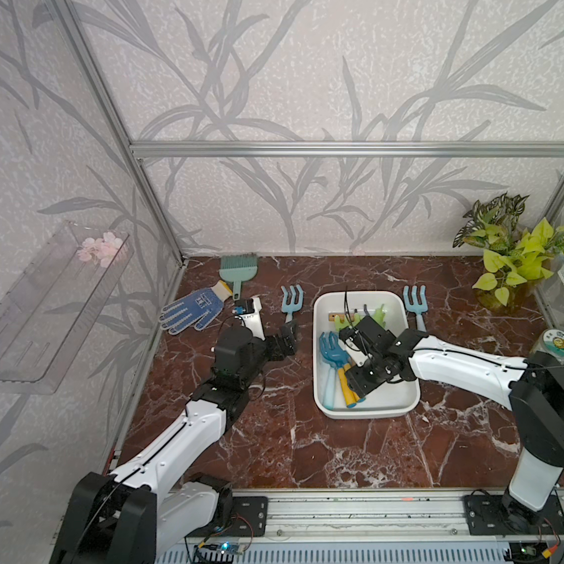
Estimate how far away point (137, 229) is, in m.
1.040
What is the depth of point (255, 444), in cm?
84.6
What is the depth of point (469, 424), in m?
0.876
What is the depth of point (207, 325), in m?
1.054
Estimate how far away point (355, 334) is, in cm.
71.6
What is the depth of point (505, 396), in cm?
49.6
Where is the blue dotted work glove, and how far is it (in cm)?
(204, 304), 109.9 cm
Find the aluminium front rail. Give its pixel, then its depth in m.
(323, 515), 0.764 m
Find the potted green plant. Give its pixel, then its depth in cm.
(514, 257), 91.1 cm
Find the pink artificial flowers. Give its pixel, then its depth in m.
(101, 250), 0.783 m
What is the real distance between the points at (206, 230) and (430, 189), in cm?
71.8
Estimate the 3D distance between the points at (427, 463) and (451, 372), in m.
0.366
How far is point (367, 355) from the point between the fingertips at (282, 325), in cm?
23.2
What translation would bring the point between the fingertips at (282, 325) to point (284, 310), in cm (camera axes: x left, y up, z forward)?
2.9, 2.0, 23.2
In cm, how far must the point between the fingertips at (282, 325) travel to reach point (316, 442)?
28.3
